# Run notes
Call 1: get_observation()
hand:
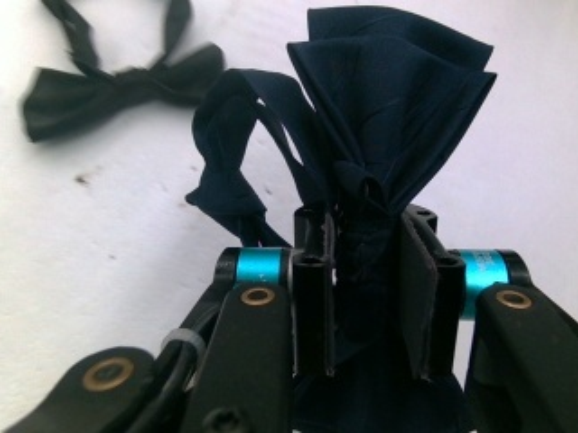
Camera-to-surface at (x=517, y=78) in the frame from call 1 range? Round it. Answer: 0.23 m
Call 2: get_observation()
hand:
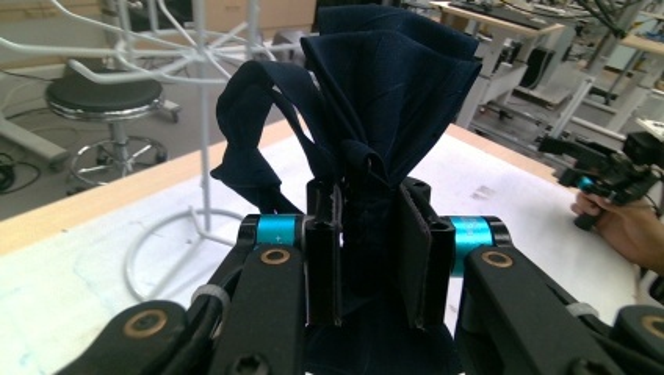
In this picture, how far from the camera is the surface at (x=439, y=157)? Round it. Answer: 0.60 m
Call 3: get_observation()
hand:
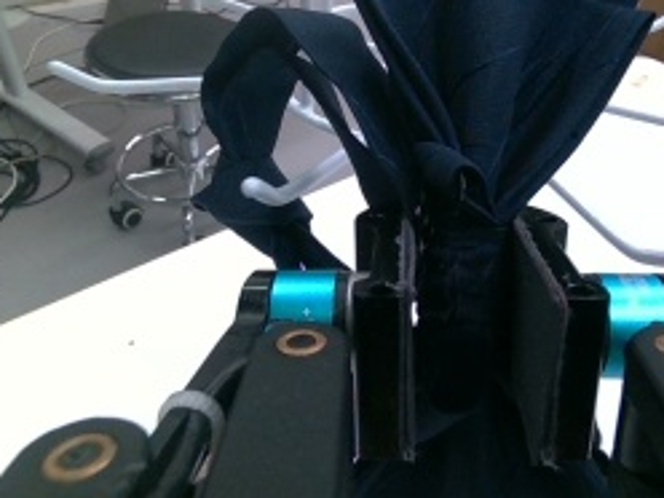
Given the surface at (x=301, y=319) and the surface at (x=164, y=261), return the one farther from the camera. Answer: the surface at (x=164, y=261)
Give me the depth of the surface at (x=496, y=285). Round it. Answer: 0.09 m
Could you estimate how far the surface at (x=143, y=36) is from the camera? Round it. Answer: 1.14 m
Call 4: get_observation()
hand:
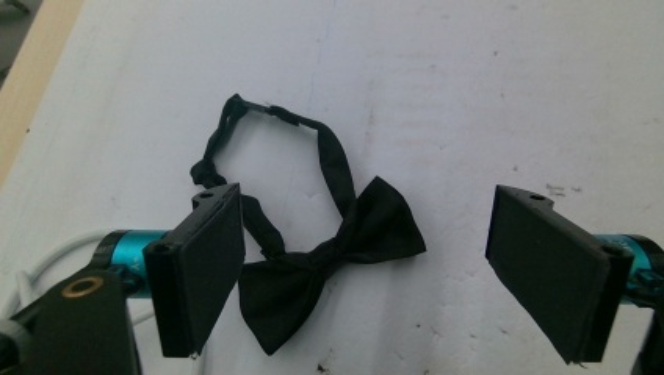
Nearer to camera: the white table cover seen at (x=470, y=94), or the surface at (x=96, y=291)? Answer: the surface at (x=96, y=291)
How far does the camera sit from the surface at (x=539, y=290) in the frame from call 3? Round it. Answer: 0.08 m
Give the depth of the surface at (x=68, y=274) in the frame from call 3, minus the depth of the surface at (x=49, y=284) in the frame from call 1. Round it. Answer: 1.11 m
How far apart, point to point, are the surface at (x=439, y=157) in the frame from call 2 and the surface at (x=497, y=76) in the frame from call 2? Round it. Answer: 1.93 m
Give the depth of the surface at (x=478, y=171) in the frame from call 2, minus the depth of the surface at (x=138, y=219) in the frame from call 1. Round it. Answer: 0.39 m
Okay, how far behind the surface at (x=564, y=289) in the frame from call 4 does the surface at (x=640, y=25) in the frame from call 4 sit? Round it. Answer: 0.11 m
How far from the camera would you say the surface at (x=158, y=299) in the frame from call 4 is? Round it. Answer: 0.07 m
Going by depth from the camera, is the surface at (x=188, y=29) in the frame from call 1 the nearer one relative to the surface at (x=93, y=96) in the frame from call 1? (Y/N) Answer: N
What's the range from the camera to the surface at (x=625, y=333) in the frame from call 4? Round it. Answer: 0.15 m
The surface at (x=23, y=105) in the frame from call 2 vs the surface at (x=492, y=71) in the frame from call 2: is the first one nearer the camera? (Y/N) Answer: Y
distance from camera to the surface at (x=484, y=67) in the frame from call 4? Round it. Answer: 0.19 m
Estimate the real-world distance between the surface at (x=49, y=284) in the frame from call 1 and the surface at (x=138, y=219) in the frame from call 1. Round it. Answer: 0.04 m
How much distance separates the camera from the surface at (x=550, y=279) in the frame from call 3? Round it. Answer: 0.08 m
